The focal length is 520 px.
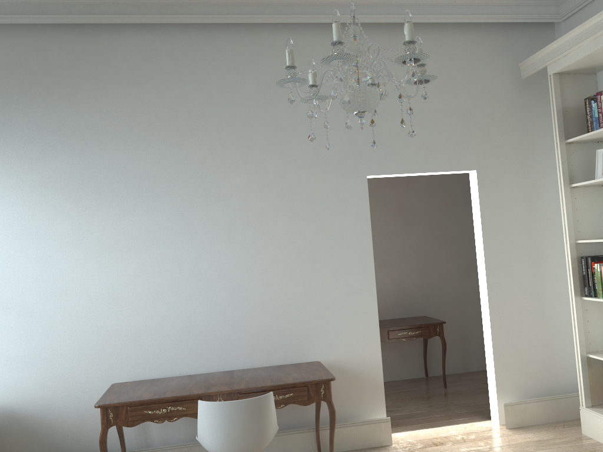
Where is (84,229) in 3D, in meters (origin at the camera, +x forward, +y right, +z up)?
(3.67, -1.52, -0.02)

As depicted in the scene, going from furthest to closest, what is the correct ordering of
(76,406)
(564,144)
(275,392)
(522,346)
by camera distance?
(522,346), (564,144), (76,406), (275,392)

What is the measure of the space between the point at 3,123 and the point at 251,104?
1.73 metres

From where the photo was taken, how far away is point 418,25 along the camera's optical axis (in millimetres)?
4154

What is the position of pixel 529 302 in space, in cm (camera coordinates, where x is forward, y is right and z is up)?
(416, 181, -61)

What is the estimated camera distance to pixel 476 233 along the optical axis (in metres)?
4.23

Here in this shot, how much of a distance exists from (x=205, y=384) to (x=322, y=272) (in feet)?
3.85

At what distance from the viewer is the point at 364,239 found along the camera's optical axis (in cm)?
398

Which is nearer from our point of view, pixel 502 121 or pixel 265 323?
pixel 265 323

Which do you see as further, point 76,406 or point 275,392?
point 76,406

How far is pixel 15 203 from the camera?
3602 millimetres

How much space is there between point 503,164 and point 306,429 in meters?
2.56

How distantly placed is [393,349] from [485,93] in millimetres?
2836

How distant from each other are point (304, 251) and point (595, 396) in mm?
2345

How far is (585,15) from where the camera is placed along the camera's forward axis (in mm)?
3998

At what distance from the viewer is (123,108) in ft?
12.3

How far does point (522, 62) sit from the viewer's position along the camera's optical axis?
408cm

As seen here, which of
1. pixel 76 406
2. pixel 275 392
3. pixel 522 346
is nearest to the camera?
pixel 275 392

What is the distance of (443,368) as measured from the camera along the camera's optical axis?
5.17 metres

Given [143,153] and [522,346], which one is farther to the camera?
[522,346]

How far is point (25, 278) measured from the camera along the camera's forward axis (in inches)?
141

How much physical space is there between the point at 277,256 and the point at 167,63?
1623 millimetres

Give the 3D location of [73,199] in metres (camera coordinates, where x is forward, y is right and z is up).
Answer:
(3.67, -1.60, 0.19)
